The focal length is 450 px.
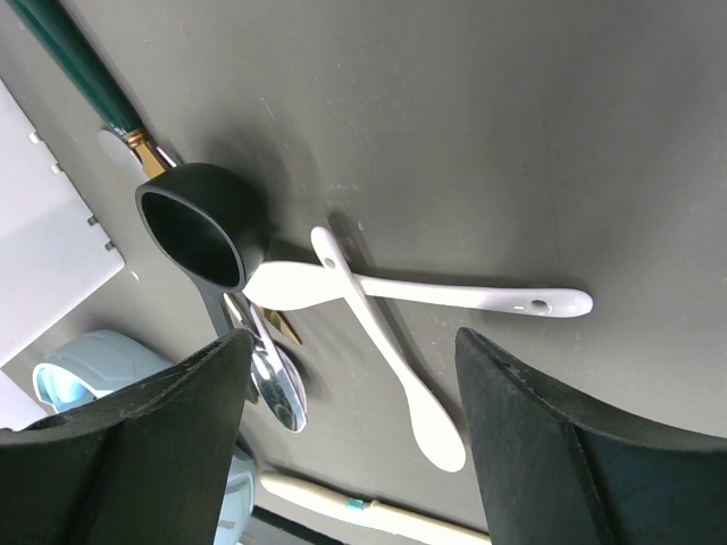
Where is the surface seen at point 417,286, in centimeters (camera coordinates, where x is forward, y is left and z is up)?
(15.0, -1.8, -0.3)

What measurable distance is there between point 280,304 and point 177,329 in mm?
124

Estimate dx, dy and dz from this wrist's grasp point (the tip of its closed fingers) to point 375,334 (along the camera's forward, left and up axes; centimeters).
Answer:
(2.3, -0.8, -0.2)

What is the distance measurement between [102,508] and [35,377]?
1.159 ft

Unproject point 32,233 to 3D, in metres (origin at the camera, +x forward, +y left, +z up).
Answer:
(0.208, 0.157, 0.020)

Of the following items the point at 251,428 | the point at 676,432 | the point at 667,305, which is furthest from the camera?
the point at 251,428

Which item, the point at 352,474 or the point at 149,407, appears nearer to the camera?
the point at 149,407

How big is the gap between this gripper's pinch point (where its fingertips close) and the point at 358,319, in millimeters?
21

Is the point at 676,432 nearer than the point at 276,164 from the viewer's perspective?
Yes

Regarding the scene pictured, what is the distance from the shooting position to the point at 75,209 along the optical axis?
22.5 centimetres

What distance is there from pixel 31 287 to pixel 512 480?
0.738 feet

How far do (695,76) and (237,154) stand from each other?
0.430 ft

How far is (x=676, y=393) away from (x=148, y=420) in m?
0.15

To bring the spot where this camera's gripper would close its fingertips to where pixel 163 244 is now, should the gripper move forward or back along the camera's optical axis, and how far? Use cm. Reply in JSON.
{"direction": "forward", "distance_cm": 1.9}

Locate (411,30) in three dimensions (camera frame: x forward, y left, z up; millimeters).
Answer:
(106, -12, 59)

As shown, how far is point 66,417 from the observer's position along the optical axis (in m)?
0.08

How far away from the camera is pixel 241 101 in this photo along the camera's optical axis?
14.3 cm

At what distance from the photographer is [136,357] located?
1.012ft

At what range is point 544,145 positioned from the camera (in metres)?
0.11

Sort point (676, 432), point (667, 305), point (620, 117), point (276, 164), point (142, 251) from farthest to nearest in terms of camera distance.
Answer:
point (142, 251)
point (276, 164)
point (667, 305)
point (620, 117)
point (676, 432)

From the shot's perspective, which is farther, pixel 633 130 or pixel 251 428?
pixel 251 428

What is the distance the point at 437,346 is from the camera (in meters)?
0.17

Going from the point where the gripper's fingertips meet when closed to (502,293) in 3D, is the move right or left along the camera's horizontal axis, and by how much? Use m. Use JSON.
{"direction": "right", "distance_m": 0.046}

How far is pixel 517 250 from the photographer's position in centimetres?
13.0

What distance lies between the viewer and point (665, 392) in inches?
5.38

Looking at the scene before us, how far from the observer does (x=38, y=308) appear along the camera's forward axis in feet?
0.70
